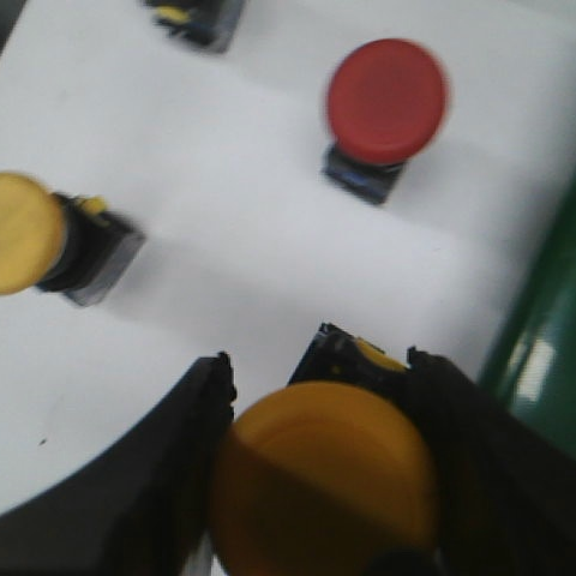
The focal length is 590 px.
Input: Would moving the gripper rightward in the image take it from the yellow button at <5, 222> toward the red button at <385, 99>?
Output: yes
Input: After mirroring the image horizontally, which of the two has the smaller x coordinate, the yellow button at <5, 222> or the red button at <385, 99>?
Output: the red button
